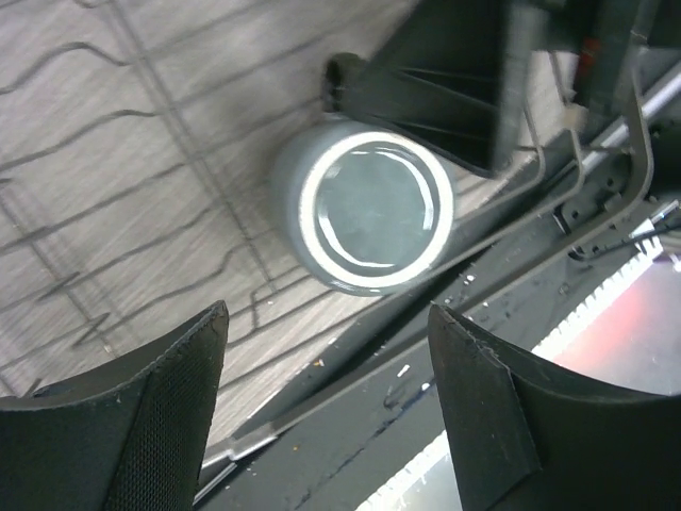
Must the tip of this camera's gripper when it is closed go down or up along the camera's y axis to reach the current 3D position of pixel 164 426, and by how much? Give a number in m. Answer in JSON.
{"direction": "down", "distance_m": 0.018}

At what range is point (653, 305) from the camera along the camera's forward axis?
397 millimetres

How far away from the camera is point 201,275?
0.937ft

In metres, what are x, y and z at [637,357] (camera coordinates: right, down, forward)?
(0.293, 0.098, 0.408)

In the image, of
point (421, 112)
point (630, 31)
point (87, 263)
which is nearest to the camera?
point (630, 31)

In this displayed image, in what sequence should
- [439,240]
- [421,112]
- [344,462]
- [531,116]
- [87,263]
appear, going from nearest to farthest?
[421,112] < [439,240] < [87,263] < [531,116] < [344,462]

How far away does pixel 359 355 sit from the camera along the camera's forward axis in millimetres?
340

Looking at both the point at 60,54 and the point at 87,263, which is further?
the point at 87,263

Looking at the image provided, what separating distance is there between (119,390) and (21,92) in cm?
24.8

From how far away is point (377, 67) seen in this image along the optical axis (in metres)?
0.158

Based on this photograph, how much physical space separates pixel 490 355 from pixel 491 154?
0.244ft

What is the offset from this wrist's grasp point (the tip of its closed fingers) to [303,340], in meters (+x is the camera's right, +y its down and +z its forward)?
(-0.025, 0.044, 0.167)

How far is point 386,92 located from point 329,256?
0.238 ft

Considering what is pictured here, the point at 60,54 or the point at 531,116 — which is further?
the point at 531,116

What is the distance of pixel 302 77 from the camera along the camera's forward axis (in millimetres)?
271

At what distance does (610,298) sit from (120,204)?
0.410 meters

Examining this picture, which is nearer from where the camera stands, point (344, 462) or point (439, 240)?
point (439, 240)

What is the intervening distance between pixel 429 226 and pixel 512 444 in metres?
0.126

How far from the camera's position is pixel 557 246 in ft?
1.154

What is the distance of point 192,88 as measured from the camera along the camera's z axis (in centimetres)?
25.7

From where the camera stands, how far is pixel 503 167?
0.140 meters

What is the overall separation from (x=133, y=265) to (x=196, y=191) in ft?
0.211

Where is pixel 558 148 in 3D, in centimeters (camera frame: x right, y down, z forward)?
(17.4, -8.8, 33.4)

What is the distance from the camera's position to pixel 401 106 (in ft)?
0.528

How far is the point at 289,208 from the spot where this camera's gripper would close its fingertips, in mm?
54

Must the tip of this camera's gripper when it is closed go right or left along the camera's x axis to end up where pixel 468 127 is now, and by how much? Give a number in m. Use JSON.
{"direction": "right", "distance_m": 0.048}

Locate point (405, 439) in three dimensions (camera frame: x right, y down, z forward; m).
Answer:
(0.055, 0.156, 0.358)
